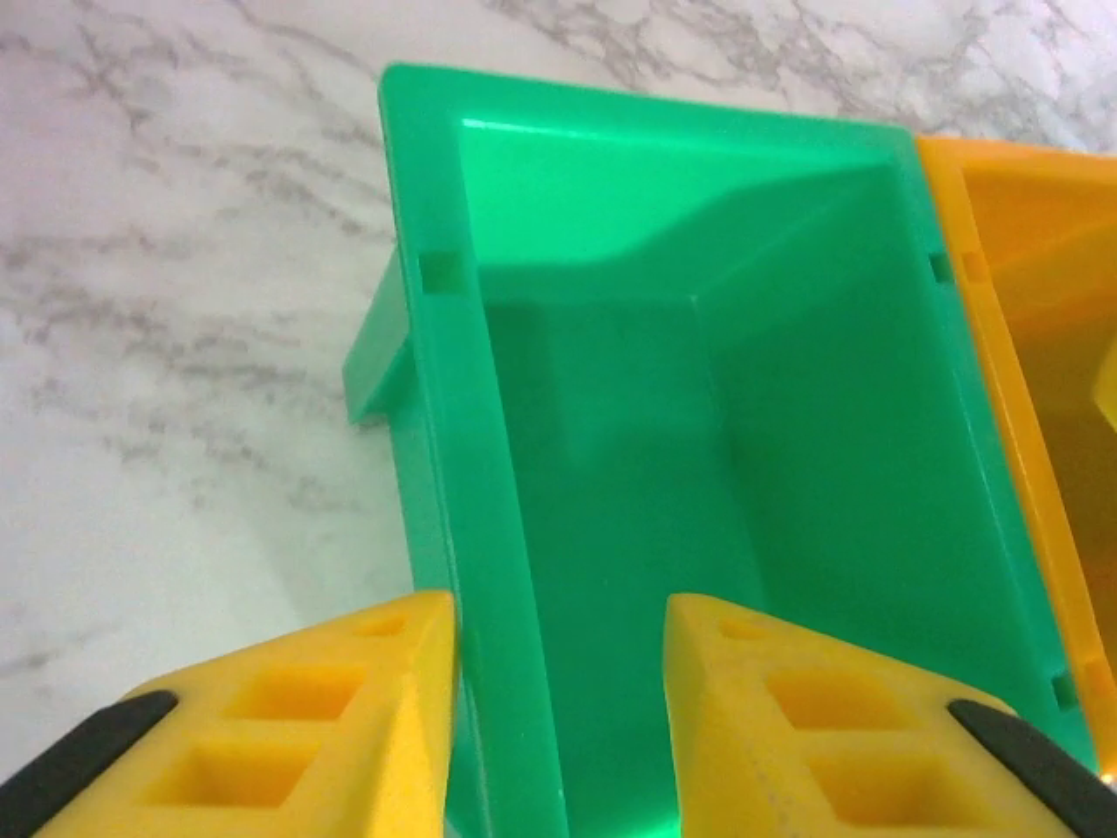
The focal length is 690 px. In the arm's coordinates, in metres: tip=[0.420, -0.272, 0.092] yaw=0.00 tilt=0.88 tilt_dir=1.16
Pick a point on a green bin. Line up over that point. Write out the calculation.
Green bin: pixel (437, 437)
Where the gripper would land: (559, 628)
Gap right in the image ≈ -0.019 m
Gap up in the image ≈ 0.026 m
Image right, in the arm's axes = (cos(yaw), sin(yaw)) = (cos(0.00), sin(0.00)) = (1.000, 0.000)
Image up, in the arm's axes = (-sin(yaw), cos(yaw)) = (0.000, 1.000)
Move = gap right × image right + gap up × image up = -0.019 × (1.000, 0.000) + 0.026 × (0.000, 1.000) = (-0.019, 0.026) m
New position = tip + move = (0.420, -0.272) + (-0.019, 0.026) = (0.401, -0.246) m
Length of the move = √((-0.019)² + 0.026²) = 0.032 m
Lined up to begin with (within 0.02 m)? 0.032 ≥ 0.02, so no
